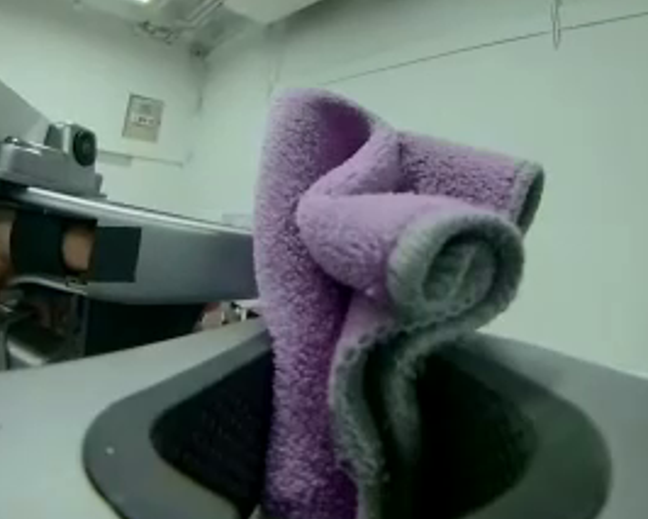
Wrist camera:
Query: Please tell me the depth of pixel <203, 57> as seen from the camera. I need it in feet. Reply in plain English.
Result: From the viewpoint of this photo, pixel <203, 57> is 14.3 feet away.
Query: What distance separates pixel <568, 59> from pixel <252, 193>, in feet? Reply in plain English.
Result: The distance separating pixel <568, 59> and pixel <252, 193> is roughly 9.2 feet.
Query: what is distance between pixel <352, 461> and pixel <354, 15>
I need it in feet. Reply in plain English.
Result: The distance of pixel <352, 461> from pixel <354, 15> is about 10.1 feet.
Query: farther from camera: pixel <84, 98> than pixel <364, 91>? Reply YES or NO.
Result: YES
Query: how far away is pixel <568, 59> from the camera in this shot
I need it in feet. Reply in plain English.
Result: From the viewpoint of this photo, pixel <568, 59> is 4.7 feet away.
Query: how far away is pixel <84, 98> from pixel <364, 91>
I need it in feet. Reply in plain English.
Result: The segment joining pixel <364, 91> and pixel <84, 98> has a length of 10.9 feet.
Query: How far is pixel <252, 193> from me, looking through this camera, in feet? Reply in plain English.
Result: Pixel <252, 193> is at a depth of 11.3 feet.
